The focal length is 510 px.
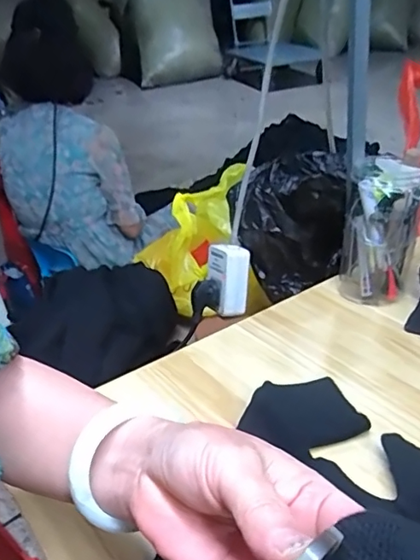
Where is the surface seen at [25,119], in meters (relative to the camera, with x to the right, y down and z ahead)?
(-0.502, -0.410, 1.542)

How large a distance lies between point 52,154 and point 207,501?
1.465 m

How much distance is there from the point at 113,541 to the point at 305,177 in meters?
0.495

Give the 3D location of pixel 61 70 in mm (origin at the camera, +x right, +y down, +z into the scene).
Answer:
(-396, -531, 1541)

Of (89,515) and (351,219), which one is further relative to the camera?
(351,219)

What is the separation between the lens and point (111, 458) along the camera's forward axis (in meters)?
0.240

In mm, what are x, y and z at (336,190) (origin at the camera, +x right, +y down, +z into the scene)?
(163, -105, 698)

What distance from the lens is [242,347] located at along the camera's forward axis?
0.582 meters

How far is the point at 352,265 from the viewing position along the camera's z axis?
671 millimetres

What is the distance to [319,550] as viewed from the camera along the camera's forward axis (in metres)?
0.125

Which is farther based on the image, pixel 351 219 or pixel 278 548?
pixel 351 219

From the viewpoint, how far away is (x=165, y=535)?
195 mm

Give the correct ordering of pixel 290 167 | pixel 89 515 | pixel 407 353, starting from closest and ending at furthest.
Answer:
pixel 89 515, pixel 407 353, pixel 290 167

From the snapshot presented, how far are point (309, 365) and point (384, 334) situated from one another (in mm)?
107

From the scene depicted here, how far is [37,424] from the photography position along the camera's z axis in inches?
11.23

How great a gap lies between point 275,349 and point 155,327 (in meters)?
0.374

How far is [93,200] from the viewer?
5.125ft

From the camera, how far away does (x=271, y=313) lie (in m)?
0.641

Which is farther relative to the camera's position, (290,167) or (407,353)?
(290,167)

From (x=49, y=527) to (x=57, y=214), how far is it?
1271 mm

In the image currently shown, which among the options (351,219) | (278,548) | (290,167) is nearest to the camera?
(278,548)

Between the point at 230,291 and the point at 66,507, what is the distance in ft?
1.254

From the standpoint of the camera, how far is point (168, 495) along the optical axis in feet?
0.663
